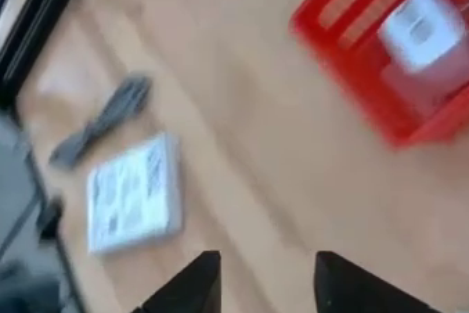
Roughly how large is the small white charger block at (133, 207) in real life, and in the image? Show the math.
True span: about 8.8 cm
Endpoints: (129, 150), (136, 244)
Span in pixels = sqrt((136 - 129)^2 + (244 - 150)^2) = 94 px
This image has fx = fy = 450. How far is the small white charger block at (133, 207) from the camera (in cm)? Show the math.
Distance from the camera = focal length * true span / span in pixels = 450 * 8.8 / 94 = 42.1 cm
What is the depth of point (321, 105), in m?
0.313
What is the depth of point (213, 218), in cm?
36.2
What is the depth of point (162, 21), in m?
0.447
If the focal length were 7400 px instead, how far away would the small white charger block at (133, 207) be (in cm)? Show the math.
Distance from the camera = focal length * true span / span in pixels = 7400 * 8.8 / 94 = 692.8 cm
